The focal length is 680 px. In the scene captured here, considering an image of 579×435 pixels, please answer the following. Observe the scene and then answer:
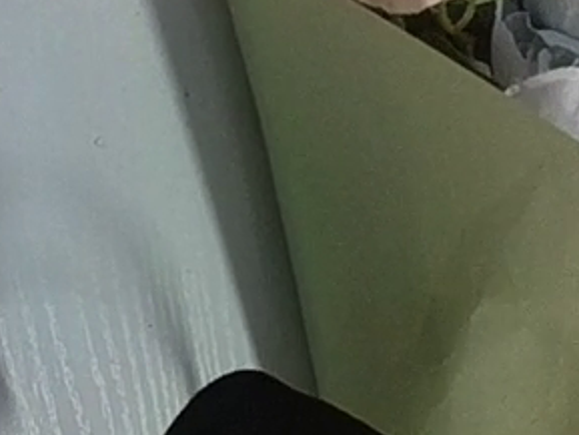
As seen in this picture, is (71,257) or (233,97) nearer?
(71,257)

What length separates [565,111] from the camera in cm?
13.5

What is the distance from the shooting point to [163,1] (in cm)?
13.9

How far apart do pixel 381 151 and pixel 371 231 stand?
0.017m

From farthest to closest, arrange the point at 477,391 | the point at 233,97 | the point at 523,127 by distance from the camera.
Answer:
the point at 233,97 > the point at 477,391 > the point at 523,127

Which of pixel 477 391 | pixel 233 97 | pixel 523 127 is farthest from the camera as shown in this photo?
pixel 233 97

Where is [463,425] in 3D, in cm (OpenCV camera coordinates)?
(3.7, 4.3, 13.5)

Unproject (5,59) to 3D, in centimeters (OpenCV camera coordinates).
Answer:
(-5.1, -2.9, 11.4)

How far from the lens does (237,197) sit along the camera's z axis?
0.155m

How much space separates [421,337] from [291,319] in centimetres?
4.6

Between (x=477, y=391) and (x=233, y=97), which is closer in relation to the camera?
(x=477, y=391)

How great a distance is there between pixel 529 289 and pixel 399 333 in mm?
29

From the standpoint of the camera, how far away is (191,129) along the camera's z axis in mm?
145

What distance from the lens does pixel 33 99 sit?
0.388 ft

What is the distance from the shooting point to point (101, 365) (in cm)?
13.0

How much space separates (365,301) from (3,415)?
0.243 feet

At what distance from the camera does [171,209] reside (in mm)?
142

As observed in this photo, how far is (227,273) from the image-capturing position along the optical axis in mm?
154

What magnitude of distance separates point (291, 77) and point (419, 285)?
0.152ft

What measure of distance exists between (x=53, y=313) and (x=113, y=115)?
0.041m

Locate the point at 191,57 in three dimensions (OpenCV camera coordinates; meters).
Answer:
(-0.021, -0.035, 0.145)

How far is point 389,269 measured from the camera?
130 millimetres
